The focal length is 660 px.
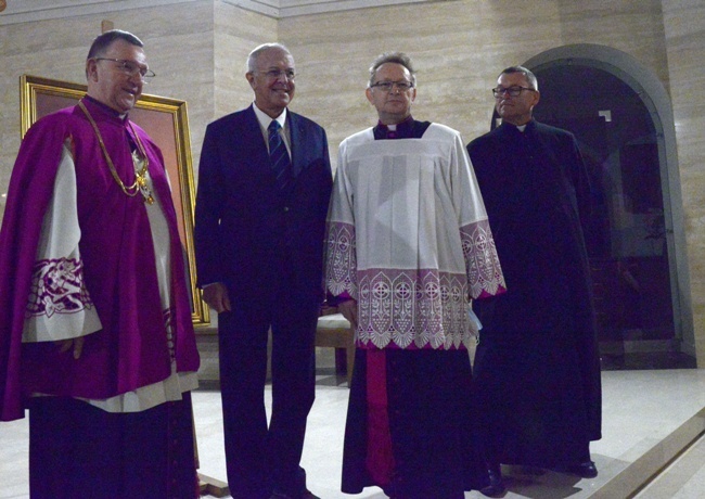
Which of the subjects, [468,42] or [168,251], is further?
[468,42]

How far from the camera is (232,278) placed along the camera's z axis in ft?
8.34

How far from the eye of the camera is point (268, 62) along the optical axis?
2.59m

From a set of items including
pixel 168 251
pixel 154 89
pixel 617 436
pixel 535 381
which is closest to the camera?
pixel 168 251

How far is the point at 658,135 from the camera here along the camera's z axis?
247 inches

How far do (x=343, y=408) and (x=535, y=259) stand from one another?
7.12 feet

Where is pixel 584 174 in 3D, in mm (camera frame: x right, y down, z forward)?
(1129, -367, 3232)

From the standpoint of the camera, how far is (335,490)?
9.36 feet

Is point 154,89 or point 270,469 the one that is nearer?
point 270,469

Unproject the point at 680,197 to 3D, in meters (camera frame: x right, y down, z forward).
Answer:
(2.97, -0.47, 6.00)

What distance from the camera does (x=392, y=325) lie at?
247cm

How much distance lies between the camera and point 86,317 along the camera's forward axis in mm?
1961

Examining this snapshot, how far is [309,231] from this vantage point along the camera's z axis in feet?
8.55

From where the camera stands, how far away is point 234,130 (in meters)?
2.64

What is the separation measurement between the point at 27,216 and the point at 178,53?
4470mm

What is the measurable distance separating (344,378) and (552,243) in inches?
131

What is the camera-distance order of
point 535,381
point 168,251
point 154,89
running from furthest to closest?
point 154,89, point 535,381, point 168,251

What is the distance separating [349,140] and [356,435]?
3.88 ft

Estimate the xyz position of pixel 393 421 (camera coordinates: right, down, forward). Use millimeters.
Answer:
(156, 660, 2547)

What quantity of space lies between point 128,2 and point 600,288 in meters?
5.18

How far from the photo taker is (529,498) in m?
2.70

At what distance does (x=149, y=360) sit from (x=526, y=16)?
17.0 feet

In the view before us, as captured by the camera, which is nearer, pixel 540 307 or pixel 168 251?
pixel 168 251
